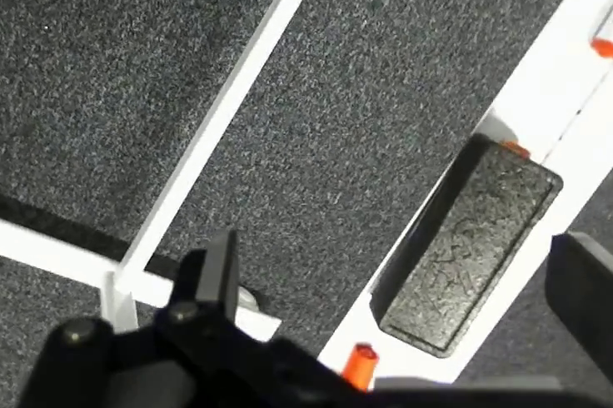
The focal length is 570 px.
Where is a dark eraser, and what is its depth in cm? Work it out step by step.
Position in the image: (495, 191)
Edge pixels: (397, 337), (518, 154)
Size in the image = sqrt((518 - 397)**2 + (337 - 154)**2) = 219 px
Physical size ~ 12.4 cm
Depth = focal length * physical size / size in the image = 570 * 12.4 / 219 = 32.3 cm
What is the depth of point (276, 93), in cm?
113.0
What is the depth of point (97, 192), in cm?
109.3
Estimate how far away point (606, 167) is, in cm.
35.2
